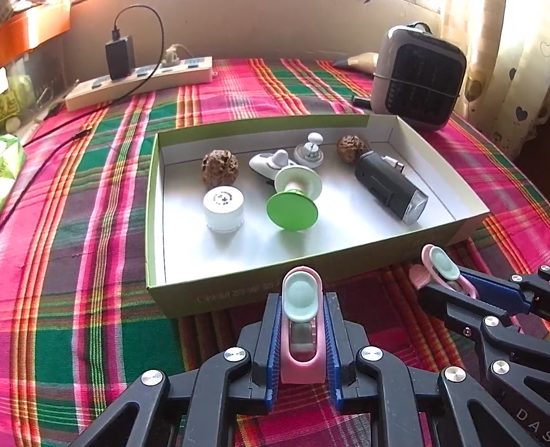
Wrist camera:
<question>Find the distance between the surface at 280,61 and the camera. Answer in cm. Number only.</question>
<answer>47.3</answer>
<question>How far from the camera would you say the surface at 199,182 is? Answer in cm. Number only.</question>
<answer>21.3</answer>
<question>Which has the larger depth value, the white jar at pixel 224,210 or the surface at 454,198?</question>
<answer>surface at 454,198</answer>
